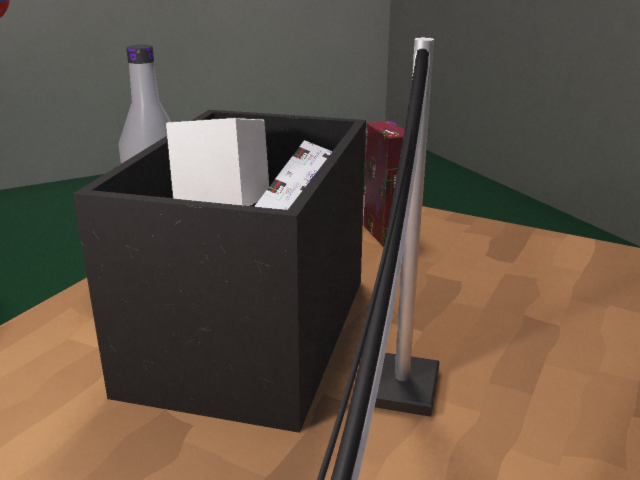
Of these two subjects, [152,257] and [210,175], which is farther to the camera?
[210,175]

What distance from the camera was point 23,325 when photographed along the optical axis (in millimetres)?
789

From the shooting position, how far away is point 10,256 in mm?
2974

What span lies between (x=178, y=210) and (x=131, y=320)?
13.0 centimetres

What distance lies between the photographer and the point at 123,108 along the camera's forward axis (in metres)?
3.876

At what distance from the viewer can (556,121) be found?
11.054 feet

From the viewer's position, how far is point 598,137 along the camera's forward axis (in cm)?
316.0

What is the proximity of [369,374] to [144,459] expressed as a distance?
0.928 ft

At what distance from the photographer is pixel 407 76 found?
4.427 meters

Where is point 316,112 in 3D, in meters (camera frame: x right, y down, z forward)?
(-0.024, -0.859, 4.486)

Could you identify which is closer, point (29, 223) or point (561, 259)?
point (561, 259)

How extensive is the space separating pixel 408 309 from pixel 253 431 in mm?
185

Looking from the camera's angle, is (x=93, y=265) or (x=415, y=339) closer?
(x=93, y=265)

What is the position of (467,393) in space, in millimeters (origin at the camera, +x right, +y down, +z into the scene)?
(149, 156, 675)

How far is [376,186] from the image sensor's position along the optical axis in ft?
3.199

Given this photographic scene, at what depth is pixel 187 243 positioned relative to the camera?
0.565 metres

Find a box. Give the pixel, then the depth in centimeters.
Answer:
(218, 160), 62.9 centimeters

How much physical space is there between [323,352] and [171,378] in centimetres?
15.6
